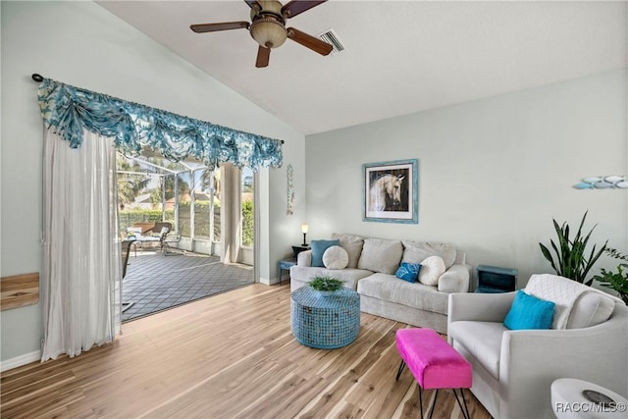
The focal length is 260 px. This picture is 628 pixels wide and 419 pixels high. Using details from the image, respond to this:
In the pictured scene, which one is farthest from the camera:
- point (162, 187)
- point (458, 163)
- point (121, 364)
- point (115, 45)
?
point (162, 187)

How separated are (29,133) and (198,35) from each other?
73.7 inches

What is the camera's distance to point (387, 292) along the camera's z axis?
319 centimetres

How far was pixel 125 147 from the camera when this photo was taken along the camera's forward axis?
8.96 ft

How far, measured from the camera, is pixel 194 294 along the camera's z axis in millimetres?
4023

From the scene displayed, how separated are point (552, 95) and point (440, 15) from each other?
5.80ft

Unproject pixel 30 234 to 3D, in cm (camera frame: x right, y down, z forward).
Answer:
(-252, 22, 232)

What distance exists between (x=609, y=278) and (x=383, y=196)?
257 centimetres

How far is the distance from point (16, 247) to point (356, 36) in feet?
12.1

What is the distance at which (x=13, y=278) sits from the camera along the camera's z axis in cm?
223

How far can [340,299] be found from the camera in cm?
274

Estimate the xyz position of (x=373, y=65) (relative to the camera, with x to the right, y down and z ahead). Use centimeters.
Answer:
(68, -166, 301)

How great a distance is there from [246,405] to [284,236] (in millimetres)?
3082

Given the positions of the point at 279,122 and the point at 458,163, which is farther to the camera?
the point at 279,122

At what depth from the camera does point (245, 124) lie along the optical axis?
407 centimetres

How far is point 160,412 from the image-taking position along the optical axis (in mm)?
1785

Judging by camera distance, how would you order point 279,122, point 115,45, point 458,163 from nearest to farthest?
point 115,45 < point 458,163 < point 279,122

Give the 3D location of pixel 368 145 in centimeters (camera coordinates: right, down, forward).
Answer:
(91, -107, 438)

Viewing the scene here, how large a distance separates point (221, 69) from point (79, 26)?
1397 mm

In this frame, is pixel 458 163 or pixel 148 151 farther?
pixel 148 151

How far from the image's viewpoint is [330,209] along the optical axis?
192 inches

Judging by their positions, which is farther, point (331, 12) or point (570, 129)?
point (570, 129)

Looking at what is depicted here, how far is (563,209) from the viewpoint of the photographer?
114 inches
